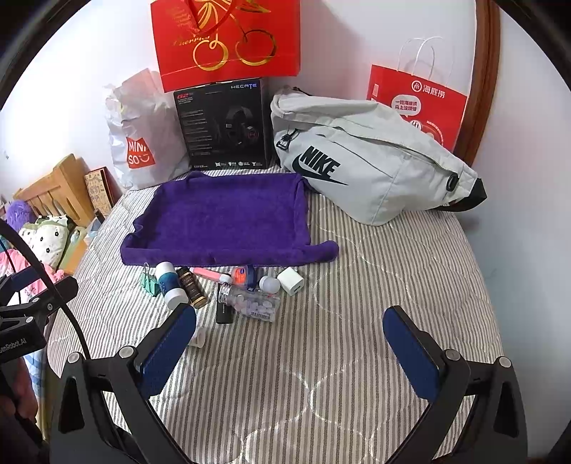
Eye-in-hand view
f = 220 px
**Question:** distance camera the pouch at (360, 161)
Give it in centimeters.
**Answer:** 33.3

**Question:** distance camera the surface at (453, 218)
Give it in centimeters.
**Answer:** 41.4

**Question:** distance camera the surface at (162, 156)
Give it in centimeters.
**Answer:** 44.1

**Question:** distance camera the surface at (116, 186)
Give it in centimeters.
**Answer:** 69.2

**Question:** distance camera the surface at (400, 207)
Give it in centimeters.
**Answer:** 34.8

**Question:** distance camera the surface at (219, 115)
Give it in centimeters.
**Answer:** 41.6

